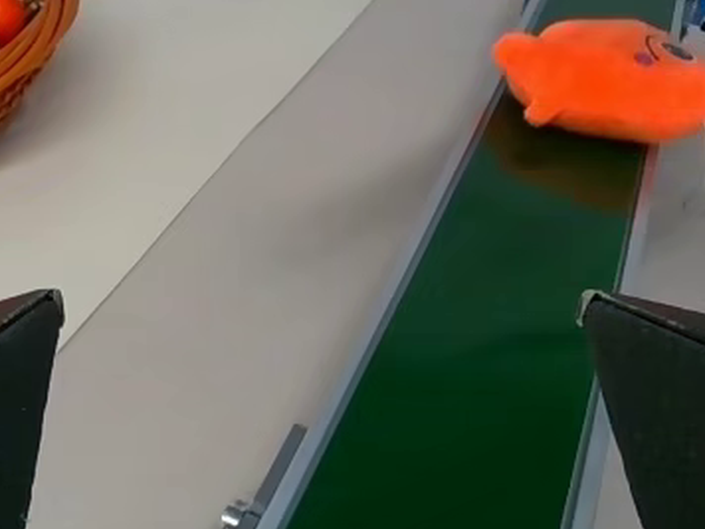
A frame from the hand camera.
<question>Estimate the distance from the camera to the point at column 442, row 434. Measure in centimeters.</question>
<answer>around 25.3 cm</answer>
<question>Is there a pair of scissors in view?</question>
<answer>No, there isn't.</answer>
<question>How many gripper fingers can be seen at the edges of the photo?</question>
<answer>Two.</answer>
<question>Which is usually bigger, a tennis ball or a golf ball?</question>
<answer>A tennis ball.</answer>
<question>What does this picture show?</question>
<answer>A robot gripper's view of a green conveyor belt with a bright orange plush toy on it, beside a pale surface with part of a wicker basket at the corner.</answer>
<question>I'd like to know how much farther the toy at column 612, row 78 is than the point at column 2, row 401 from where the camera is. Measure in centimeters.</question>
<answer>around 29.7 cm</answer>
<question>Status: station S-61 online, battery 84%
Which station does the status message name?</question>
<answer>S-61</answer>
